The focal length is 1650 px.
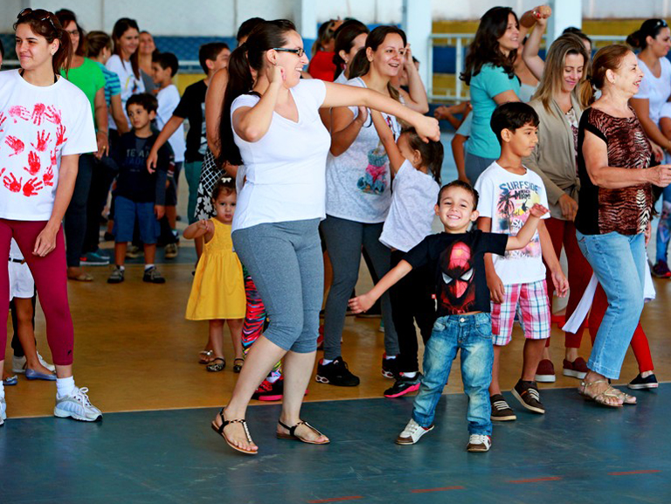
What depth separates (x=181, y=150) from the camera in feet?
49.2

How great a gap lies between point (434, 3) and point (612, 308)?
1143 inches

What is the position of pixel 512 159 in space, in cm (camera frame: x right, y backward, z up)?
(79, -739, 42)

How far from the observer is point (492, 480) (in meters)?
5.89

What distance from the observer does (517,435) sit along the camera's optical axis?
22.3ft

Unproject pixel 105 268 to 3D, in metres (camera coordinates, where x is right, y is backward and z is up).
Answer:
(-1.79, -12.79, -0.13)

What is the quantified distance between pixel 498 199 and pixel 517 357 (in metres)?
1.87

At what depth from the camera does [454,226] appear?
671 centimetres

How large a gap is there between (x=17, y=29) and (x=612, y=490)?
3.01 meters

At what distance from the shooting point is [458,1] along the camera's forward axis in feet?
116

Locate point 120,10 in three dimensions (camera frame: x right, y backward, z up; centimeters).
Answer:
(-323, -2476, 362)

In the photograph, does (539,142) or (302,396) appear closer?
(302,396)

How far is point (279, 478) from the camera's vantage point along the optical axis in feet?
19.4

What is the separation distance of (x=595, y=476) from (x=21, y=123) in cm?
271

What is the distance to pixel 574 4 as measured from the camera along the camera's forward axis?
21257 mm

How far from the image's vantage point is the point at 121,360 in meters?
8.67

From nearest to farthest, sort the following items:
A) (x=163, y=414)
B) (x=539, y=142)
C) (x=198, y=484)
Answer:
(x=198, y=484) < (x=163, y=414) < (x=539, y=142)

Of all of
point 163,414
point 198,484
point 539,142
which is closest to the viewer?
point 198,484

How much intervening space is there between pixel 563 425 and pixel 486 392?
2.20 feet

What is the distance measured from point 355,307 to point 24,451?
1378 mm

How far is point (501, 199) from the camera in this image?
729 cm

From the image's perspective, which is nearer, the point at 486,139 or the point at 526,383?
the point at 526,383
